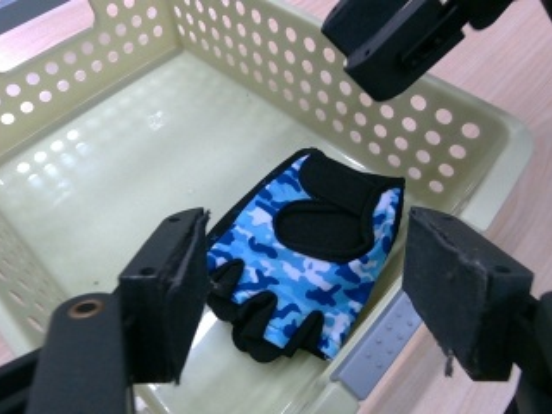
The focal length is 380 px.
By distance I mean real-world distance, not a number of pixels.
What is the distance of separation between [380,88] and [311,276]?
0.101 meters

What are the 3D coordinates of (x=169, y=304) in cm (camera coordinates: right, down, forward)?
(-2.0, 1.8, 6.9)

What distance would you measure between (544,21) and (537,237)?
231 mm

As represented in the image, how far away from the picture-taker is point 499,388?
18.7 cm

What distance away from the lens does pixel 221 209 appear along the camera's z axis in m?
0.248

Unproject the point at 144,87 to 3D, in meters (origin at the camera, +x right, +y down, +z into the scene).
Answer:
(-0.109, -0.099, 0.310)

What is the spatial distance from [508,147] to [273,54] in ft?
0.525

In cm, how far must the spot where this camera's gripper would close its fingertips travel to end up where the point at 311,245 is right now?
9.5

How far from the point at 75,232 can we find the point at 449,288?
0.234 m

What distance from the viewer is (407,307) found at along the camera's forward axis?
0.419ft

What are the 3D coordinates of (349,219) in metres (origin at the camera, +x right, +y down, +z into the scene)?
(0.042, 0.007, 0.215)

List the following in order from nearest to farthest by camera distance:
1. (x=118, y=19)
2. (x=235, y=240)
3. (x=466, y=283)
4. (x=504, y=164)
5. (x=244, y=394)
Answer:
(x=466, y=283) < (x=504, y=164) < (x=244, y=394) < (x=235, y=240) < (x=118, y=19)

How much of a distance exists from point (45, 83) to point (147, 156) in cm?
8.5

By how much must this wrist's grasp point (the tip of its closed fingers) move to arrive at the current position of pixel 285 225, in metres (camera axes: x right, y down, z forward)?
(-0.005, 0.003, 0.101)

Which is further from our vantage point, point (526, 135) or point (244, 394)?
point (244, 394)

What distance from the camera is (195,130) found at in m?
0.285

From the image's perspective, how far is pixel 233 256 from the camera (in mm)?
205

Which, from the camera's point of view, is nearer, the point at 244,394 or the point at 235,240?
the point at 244,394

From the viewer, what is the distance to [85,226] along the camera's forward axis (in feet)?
0.803

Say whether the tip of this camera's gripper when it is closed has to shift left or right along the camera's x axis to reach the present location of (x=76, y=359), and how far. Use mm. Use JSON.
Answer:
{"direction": "left", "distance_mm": 40}

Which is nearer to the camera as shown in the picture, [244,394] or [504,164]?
[504,164]

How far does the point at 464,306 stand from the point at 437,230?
0.020 meters

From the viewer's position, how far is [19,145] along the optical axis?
0.889 feet

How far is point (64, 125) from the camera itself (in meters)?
0.288

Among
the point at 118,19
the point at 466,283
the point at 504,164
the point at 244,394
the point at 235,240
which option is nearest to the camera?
the point at 466,283

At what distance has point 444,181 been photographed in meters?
0.219

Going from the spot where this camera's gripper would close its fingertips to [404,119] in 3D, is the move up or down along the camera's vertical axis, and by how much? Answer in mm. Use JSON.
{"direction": "up", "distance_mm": 58}
